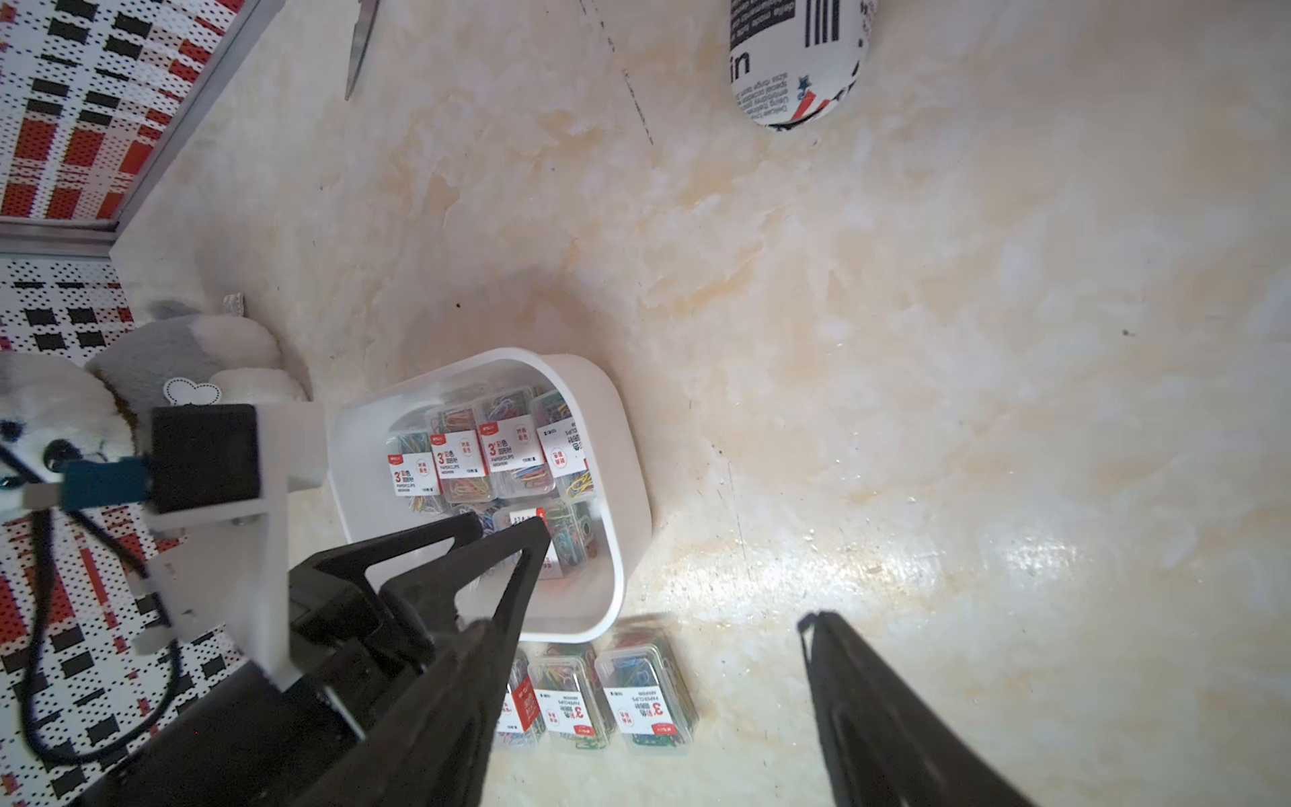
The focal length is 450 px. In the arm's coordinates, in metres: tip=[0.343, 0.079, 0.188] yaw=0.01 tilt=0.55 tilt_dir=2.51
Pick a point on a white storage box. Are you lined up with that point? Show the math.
White storage box: at (575, 620)
Going straight down, the gripper lands at: (793, 449)
Offset right in the picture ≈ -0.115 m
Offset up in the picture ≈ -0.103 m
Picture right, in the arm's axes = (cos(yaw), sin(yaw)) = (cos(0.01), sin(0.01)) = (1.000, 0.010)
Picture up, in the arm's axes = (-sin(yaw), cos(yaw)) = (-0.010, 1.000)
Move = offset right × picture right + offset up × picture up = -0.115 × (1.000, 0.010) + (-0.103) × (-0.010, 1.000) = (-0.114, -0.104) m
Target = tip + move = (0.343, 0.079) + (-0.114, -0.104) = (0.229, -0.025) m
Length of the move = √((-0.114)² + (-0.104)²) = 0.154 m
Lined up (within 0.02 m)? 0.154 ≥ 0.02, so no
